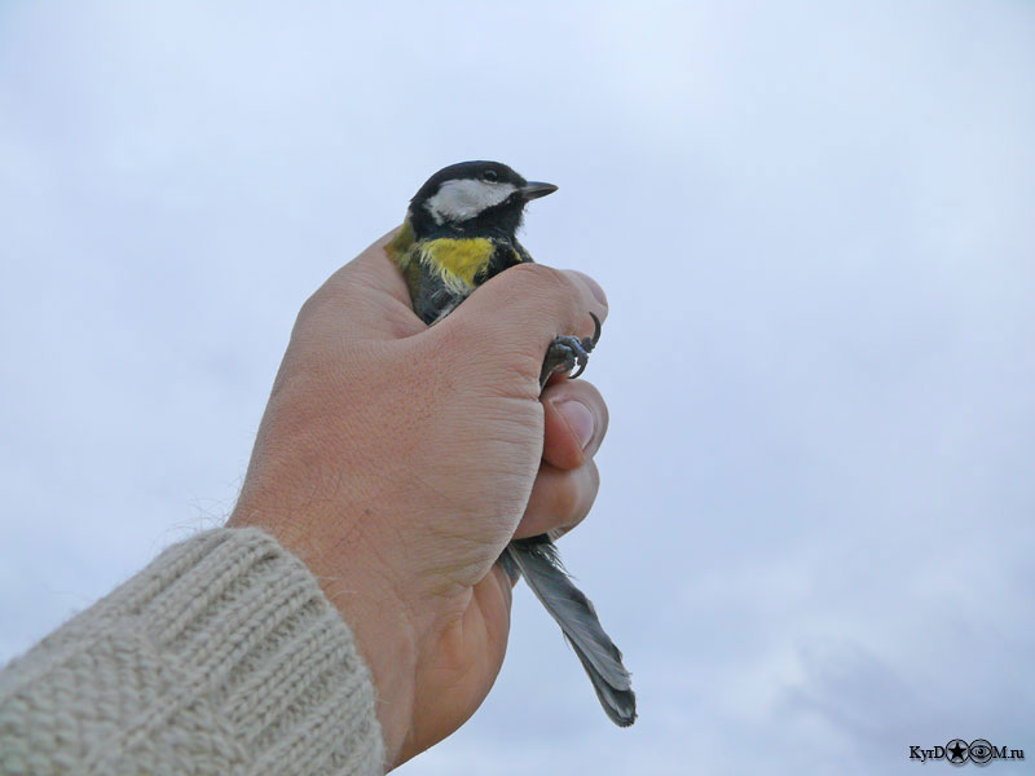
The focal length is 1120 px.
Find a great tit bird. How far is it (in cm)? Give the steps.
Position in the image: (450, 274)
Opposite edges: (450, 166), (613, 721)
Size in the image = sqrt((613 - 450)^2 + (721 - 166)^2) = 578 px
Physical size ≈ 13.3 cm
Distance = focal length * physical size / size in the image = 1120 * 13.3 / 578 = 25.8 cm
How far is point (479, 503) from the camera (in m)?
0.180
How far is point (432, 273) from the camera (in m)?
0.251
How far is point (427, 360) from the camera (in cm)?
18.5
